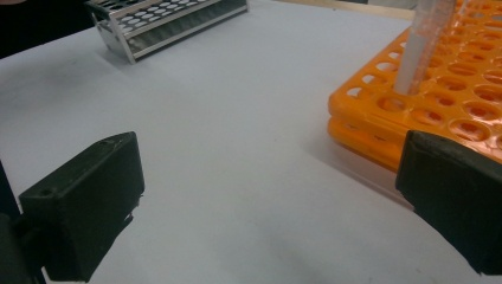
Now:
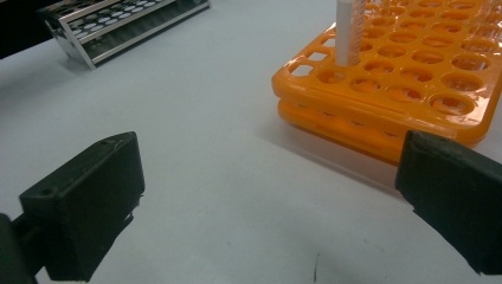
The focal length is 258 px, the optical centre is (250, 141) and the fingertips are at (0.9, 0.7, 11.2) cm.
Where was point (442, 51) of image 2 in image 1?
out of view
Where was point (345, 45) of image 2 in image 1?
[409, 73]
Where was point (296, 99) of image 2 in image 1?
[347, 119]
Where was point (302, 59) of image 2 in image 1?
[360, 81]
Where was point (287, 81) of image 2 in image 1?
[345, 102]
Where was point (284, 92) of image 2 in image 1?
[338, 112]
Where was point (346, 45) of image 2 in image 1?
[410, 74]
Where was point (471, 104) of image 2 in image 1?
out of view
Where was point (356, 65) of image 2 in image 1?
[417, 95]
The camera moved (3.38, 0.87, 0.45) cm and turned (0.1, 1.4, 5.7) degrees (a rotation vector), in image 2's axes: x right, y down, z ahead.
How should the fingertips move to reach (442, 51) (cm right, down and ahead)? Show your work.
In image 1: out of view, so can't triangulate
Depth by eye ≈ 16.8 cm
Right of the camera = (x - centre x) × depth / focal length = (442 - 250) × 16.8 / 258 = 12.5 cm
Down from the camera = (y - centre y) × depth / focal length = (51 - 141) × 16.8 / 258 = -5.9 cm
From the fingertips = (right, down, depth) - fingertips = (12.5, -5.9, 16.8) - (0.9, 0.7, 11.2) = (11.6, -6.6, 5.6) cm
Would closing now pinch that exact spot? no
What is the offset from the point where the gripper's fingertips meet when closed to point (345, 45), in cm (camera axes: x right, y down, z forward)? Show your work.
In image 1: (409, 73)
Lens distortion: small
Corrected for the turn = (409, 73) rotated by (-0.1, -1.4, -5.7) degrees = (393, 60)
Shift in x = 393 - 345 = 48 px
Pixels from centre = 393 - 250 = 143 px
Depth = (focal length × move right - pixels from centre × move ahead) / shift = (258 × 3.38 - 143 × 0.45) / 48 = (872.04 - 64.35) / 48 = 807.69 / 48 = 16.8 cm
Right of the camera = (x - centre x) × depth / focal length = (345 - 250) × 16.8 / 258 = 6.2 cm
Down from the camera = (y - centre y) × depth / focal length = (45 - 141) × 16.8 / 258 = -6.3 cm
From the fingertips = (right, down, depth) - fingertips = (6.2, -6.3, 16.8) - (0.9, 0.7, 11.2) = (5.3, -7.0, 5.6) cm
Would closing now pinch that exact spot? no
